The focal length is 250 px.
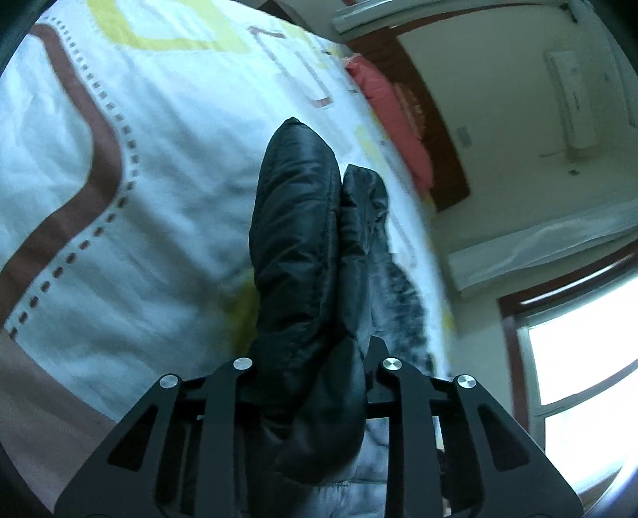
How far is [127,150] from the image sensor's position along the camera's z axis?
0.331 ft

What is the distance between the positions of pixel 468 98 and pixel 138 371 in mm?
2017

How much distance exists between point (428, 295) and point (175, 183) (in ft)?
2.690

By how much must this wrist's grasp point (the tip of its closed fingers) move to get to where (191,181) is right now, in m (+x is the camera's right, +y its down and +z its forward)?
(-0.084, -0.085, 0.011)

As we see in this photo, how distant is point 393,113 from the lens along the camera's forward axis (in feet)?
3.608

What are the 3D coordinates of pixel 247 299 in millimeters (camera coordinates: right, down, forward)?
(-50, 29, 164)

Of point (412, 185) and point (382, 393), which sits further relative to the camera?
point (412, 185)

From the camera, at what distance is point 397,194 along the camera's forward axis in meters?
0.825

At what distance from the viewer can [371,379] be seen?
2.99 inches

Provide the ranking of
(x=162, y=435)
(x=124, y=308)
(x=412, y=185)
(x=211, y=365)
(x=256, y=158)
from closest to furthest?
(x=162, y=435), (x=124, y=308), (x=211, y=365), (x=256, y=158), (x=412, y=185)

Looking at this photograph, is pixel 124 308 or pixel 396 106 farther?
pixel 396 106

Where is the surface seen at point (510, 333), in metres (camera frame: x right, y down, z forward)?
(0.903, 0.360, 0.852)

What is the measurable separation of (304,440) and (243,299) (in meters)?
0.114

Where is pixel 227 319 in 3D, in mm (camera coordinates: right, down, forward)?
(-59, 40, 147)

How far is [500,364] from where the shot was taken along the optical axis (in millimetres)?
789

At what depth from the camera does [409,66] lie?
119.2cm

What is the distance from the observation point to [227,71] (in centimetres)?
19.8

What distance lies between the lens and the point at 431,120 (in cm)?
141.3

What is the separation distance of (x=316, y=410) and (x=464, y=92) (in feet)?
6.427

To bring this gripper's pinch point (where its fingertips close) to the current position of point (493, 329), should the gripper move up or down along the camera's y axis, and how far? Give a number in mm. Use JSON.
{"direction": "down", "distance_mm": 315}

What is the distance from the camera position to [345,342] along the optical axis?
0.264 feet

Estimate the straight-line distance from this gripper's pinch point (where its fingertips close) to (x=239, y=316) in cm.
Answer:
5.8

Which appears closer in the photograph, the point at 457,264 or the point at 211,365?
the point at 211,365

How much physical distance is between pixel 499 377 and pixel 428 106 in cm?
169.2

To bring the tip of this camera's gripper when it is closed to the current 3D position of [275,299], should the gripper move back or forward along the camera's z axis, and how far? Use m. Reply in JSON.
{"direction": "back", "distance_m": 0.038}

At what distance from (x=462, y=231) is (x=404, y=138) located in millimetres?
860

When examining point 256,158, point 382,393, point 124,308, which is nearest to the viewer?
point 382,393
